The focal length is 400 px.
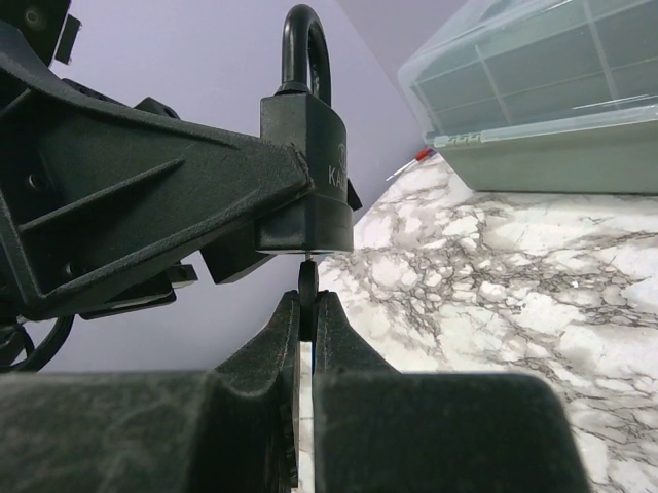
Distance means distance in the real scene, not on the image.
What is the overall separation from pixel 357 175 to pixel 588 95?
0.528m

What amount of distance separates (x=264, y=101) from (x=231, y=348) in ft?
2.355

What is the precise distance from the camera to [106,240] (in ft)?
0.392

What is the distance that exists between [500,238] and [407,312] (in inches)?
5.76

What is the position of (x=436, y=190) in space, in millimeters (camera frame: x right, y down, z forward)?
(178, -101, 689)

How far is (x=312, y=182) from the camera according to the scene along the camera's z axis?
0.113 meters

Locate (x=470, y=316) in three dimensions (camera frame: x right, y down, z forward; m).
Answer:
(0.150, 0.073, 0.437)

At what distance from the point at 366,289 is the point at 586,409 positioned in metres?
0.346

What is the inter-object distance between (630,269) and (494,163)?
0.208 meters

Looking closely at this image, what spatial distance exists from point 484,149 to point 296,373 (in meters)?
0.479

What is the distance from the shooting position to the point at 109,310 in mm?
146

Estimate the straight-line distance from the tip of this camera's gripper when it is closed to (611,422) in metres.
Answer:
0.265

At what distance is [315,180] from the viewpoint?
0.119 m

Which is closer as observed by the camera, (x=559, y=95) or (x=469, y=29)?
(x=559, y=95)

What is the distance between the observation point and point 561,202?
47.2 centimetres

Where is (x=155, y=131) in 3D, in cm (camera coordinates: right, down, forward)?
(-5.1, -3.4, 11.7)

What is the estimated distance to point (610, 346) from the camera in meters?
0.320

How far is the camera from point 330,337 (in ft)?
0.318

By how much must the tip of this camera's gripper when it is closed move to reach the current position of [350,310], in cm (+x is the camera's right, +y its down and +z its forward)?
(3.2, 7.1, 44.8)

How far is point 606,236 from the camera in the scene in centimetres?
39.8

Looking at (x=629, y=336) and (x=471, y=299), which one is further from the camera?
(x=471, y=299)

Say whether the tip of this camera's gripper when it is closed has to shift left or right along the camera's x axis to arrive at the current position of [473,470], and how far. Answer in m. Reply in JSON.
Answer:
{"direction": "right", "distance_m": 0.016}

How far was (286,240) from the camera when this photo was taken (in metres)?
0.116

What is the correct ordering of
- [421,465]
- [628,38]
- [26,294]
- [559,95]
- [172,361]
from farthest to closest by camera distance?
[172,361]
[559,95]
[628,38]
[26,294]
[421,465]

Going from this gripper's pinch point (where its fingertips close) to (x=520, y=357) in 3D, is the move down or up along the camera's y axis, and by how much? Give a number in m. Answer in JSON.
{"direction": "down", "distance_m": 0.079}

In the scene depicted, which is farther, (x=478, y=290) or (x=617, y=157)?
(x=478, y=290)

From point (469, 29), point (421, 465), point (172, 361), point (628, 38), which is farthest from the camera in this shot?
point (172, 361)
